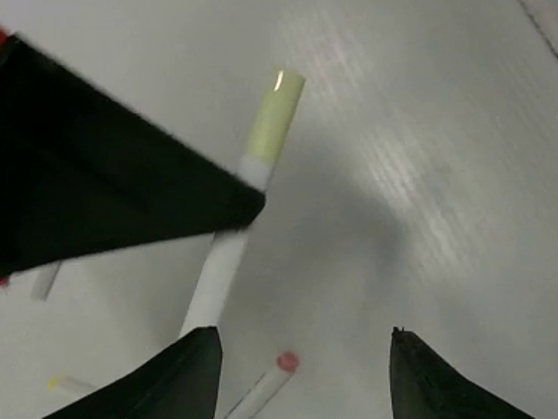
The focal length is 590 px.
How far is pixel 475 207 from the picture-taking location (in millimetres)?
319

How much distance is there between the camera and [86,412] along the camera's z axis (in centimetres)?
9.1

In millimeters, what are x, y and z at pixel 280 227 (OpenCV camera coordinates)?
(1, 11, 364)

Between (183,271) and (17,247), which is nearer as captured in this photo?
(17,247)

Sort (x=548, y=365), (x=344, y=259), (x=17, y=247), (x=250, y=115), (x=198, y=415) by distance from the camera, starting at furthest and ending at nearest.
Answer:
(x=250, y=115) > (x=344, y=259) > (x=548, y=365) > (x=17, y=247) > (x=198, y=415)

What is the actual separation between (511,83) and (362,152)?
0.292ft

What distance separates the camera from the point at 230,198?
0.197 meters

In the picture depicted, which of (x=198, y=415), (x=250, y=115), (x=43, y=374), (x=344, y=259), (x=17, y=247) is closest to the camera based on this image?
(x=198, y=415)

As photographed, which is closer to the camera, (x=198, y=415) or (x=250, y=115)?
(x=198, y=415)

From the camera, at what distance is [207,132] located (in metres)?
0.389

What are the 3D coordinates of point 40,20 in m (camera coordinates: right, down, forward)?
(-0.169, -0.133, 0.448)

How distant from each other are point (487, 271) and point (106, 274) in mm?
253

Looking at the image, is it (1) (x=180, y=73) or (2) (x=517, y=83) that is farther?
(1) (x=180, y=73)

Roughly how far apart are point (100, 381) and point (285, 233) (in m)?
0.172

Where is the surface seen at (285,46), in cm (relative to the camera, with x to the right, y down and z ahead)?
(0.4, -9.8, 37.1)

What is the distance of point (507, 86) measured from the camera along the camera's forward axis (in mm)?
317

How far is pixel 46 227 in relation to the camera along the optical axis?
0.611ft

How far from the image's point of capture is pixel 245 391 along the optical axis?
36.7 cm

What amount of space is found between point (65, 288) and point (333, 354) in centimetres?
20.3

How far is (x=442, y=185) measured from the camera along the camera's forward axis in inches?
12.88

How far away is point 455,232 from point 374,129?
0.076 m

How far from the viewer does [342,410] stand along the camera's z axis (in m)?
0.341

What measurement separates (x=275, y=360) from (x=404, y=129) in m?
0.158
